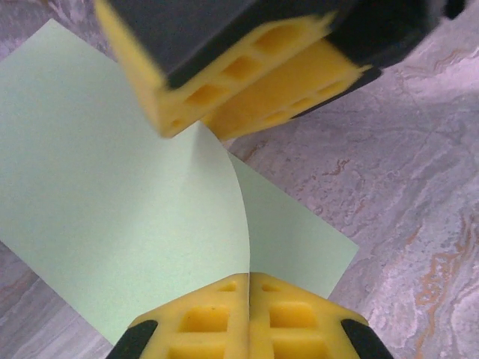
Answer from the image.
I need the approach-axis distance from the fingertips to the paper at (127, 217). A rough figure will do. Answer: 5cm.
Is the paper at (127, 217) rightward of where the gripper currently is? True or false? Answer: False.
